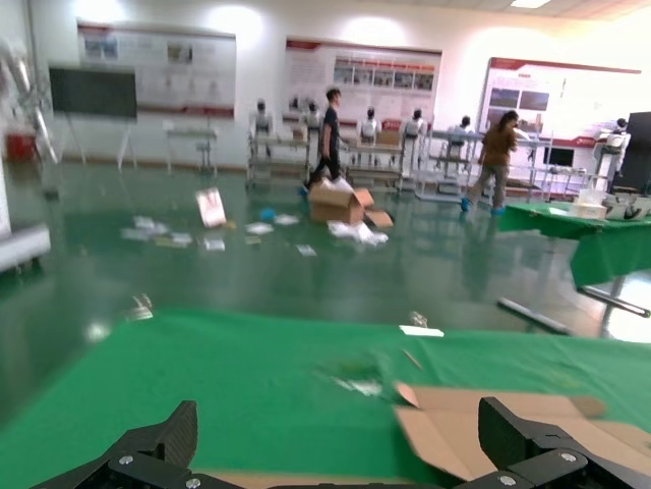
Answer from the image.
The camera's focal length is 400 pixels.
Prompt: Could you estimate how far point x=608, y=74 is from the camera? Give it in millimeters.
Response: 6208 mm

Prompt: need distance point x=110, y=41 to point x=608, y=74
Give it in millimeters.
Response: 7920 mm

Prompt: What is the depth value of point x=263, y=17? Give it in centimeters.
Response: 649 cm

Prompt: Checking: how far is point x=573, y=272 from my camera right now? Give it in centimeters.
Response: 224 cm

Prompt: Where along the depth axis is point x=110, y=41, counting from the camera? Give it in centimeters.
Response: 632 cm

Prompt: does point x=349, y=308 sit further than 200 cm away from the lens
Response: Yes

